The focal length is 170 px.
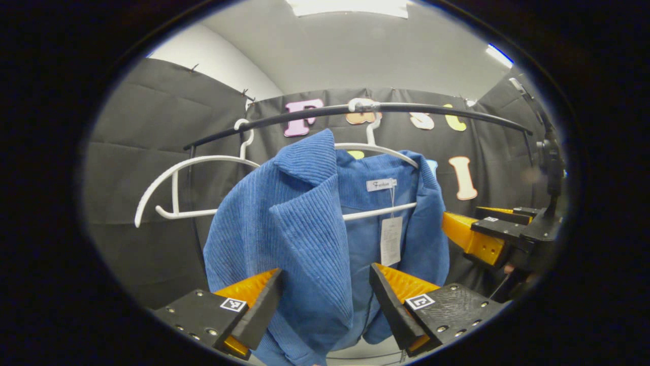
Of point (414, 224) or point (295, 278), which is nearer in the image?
point (295, 278)

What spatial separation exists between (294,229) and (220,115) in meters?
1.371

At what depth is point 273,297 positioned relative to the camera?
102 millimetres

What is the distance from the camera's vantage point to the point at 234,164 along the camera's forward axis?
3.732 ft

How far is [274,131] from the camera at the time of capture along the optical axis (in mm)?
1188

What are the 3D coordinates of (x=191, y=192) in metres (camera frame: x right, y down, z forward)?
(-0.430, 0.030, 0.391)

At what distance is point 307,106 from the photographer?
1189 millimetres

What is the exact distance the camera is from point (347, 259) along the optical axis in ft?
0.496

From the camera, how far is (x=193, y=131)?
2.530 feet

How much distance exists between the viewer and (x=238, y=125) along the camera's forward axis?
0.295 meters

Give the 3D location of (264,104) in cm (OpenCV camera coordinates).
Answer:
(-56.5, -83.8, 127.2)

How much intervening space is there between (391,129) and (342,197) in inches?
37.83

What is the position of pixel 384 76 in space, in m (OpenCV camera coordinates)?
(0.791, -1.618, 1.590)

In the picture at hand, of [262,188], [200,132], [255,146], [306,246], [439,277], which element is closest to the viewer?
[306,246]

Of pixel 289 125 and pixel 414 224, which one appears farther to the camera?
pixel 289 125

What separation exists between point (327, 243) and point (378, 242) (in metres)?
0.171

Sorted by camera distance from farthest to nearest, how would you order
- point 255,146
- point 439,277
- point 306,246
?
point 255,146
point 439,277
point 306,246

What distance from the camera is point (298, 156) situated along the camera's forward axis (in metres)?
0.166

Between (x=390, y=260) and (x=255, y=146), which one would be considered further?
(x=255, y=146)

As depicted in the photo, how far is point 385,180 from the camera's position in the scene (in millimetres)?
264

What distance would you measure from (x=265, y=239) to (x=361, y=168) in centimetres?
19.1

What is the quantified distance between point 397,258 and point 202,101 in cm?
148.2

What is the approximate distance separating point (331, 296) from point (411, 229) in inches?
8.95
